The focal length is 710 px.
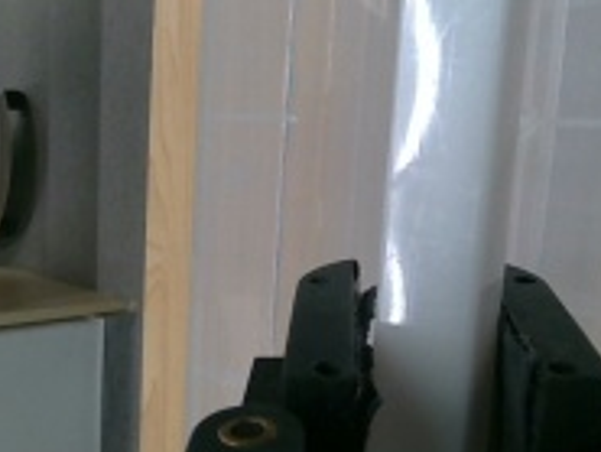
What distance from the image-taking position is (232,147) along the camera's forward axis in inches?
17.41

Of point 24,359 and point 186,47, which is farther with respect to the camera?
point 24,359

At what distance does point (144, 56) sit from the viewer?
151.1 cm

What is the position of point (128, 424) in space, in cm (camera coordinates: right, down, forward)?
(-38.6, 44.7, 158.2)

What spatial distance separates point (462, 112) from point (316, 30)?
317 mm

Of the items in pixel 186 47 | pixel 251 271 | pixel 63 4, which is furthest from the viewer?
pixel 63 4

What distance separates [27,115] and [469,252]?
6.301ft

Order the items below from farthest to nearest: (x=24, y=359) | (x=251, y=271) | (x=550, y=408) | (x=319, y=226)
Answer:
(x=24, y=359), (x=251, y=271), (x=319, y=226), (x=550, y=408)

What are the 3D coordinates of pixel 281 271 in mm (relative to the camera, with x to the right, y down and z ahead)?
(-11, 27, 413)

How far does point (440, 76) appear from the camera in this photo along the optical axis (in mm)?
90

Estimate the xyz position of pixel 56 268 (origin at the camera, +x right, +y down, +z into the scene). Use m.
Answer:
(-0.601, 0.108, 1.783)

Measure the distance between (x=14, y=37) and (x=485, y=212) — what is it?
6.589ft

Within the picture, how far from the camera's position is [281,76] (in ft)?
1.351

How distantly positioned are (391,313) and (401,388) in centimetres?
1.0

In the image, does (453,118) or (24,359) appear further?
(24,359)

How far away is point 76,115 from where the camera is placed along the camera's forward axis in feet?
5.554

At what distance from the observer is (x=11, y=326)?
139.4 cm

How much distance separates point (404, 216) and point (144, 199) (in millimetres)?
1476

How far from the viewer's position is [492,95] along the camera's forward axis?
0.088 m

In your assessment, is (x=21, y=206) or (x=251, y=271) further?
(x=21, y=206)

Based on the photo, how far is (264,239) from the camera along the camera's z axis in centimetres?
42.3

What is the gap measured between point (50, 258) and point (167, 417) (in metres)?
1.415

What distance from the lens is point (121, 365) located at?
155.5 centimetres
